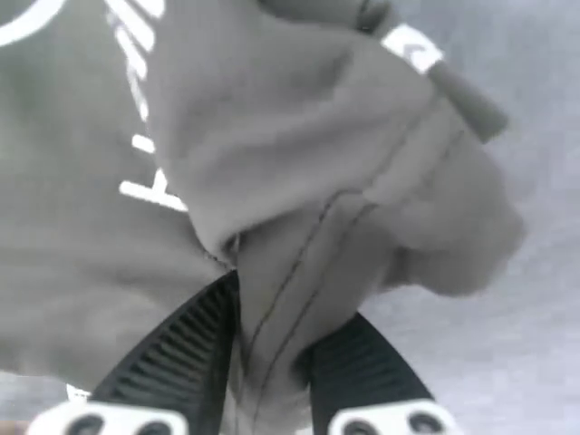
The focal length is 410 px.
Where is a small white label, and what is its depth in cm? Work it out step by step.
Pixel: (405, 41)
Edges: (391, 31), (435, 63)
Apparent size = √((435 - 391)² + (63 - 31)²) = 54 px
Physical size ≈ 1.4 cm
Depth = focal length × physical size / apparent size = 410 × 1.4 / 54 = 10.6 cm
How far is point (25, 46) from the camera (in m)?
0.111
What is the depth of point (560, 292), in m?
0.141
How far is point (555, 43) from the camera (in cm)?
10.3
